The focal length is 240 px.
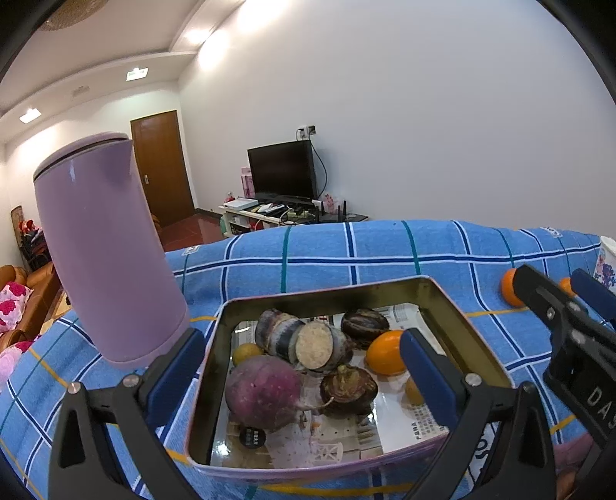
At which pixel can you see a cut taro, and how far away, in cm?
[303, 340], 17.0 cm

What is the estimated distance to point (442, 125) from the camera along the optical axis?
0.92 m

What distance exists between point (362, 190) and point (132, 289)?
151.7cm

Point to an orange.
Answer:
(508, 287)

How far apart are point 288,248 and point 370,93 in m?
1.38

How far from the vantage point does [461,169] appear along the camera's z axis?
95.4 centimetres

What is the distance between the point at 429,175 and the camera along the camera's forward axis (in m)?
1.11

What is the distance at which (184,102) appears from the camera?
2963mm

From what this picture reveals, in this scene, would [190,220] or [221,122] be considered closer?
[221,122]

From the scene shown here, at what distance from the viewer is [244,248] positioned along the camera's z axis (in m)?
0.30

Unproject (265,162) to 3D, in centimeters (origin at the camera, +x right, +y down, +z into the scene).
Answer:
(-31.5, -86.7, 187.3)

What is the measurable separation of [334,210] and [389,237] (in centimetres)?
128.4

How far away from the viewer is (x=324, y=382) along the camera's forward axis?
0.500ft

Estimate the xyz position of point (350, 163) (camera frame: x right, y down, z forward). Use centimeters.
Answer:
(32.8, -67.4, 146.3)

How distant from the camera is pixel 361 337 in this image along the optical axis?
18.5 cm

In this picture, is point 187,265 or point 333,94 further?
point 333,94

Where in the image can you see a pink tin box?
[330, 287]

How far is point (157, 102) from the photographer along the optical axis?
2856 millimetres

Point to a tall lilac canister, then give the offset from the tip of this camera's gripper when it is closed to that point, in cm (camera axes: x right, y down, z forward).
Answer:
(103,250), offset (-17.1, -4.6, 2.0)

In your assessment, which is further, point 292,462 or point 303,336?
point 303,336

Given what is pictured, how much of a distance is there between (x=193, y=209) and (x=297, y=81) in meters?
3.30

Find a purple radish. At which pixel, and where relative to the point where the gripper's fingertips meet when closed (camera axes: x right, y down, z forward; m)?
[264,390], offset (-0.022, 0.039, -0.008)
